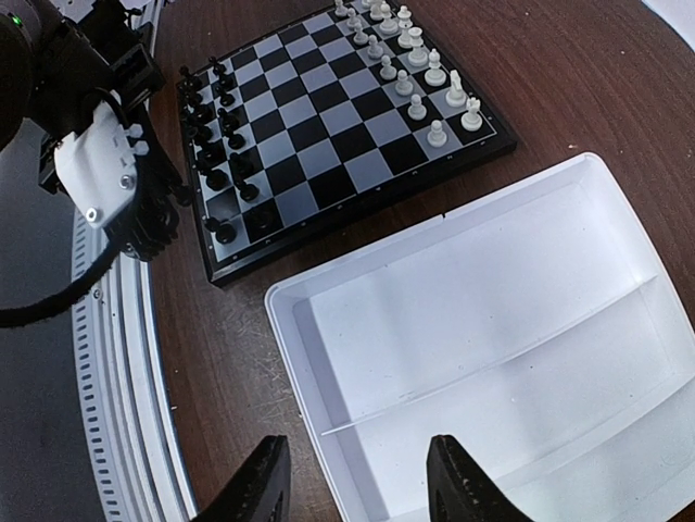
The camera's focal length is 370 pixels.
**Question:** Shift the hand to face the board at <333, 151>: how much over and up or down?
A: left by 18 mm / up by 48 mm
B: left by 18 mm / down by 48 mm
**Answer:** A

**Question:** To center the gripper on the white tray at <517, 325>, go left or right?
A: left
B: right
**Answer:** B

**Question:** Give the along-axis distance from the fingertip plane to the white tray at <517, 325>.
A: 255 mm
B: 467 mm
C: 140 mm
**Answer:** C

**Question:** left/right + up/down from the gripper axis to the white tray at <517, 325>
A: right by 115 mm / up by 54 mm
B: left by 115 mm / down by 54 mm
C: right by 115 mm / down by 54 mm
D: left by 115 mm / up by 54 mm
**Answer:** C

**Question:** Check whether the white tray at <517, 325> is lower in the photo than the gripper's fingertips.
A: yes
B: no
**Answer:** B

